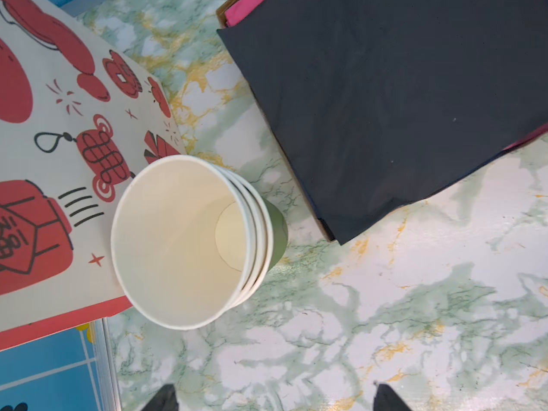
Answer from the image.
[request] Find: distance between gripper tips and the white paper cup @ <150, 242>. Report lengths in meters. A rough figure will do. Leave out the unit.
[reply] 0.13
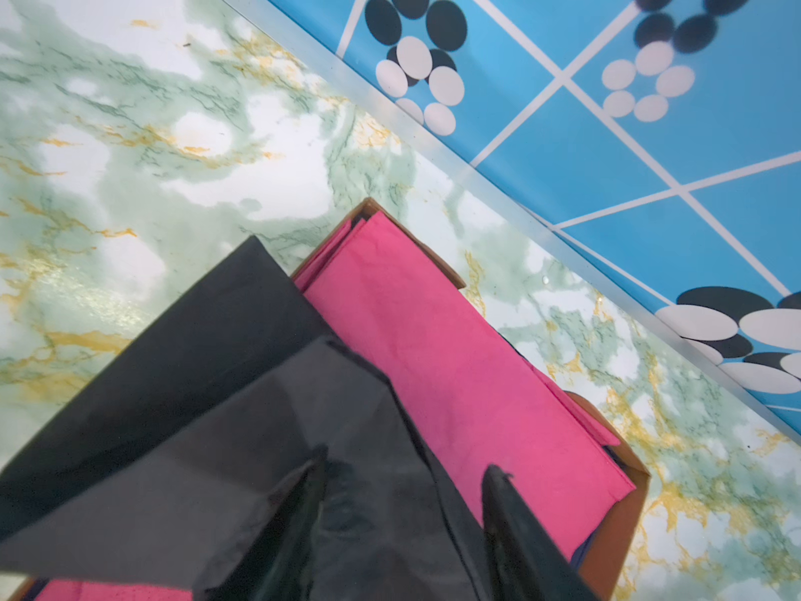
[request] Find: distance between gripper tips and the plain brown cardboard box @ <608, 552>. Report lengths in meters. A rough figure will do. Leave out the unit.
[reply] 0.17
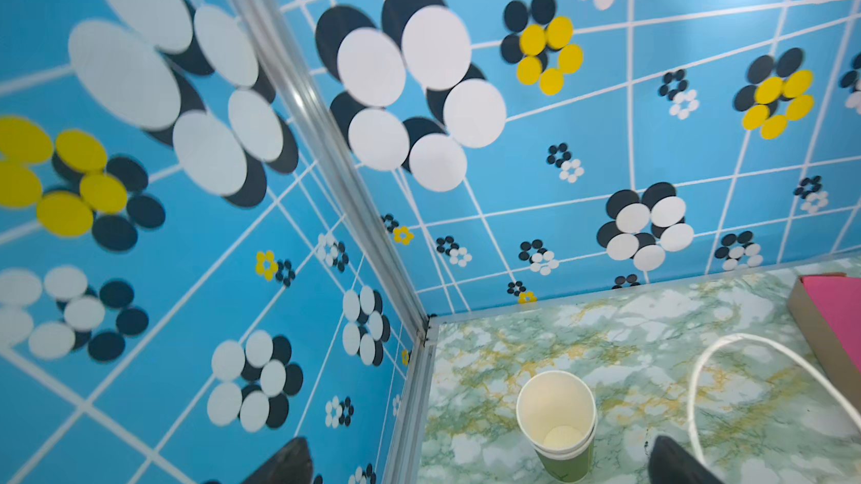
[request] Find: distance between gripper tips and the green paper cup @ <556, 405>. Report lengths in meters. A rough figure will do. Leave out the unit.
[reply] 0.38
